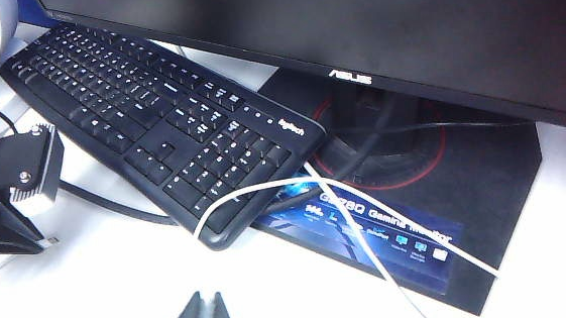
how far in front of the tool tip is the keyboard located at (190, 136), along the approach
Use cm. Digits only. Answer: 30.9
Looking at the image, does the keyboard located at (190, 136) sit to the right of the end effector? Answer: No
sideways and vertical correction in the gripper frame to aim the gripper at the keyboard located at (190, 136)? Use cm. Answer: 5.5 to the left / 17.1 down
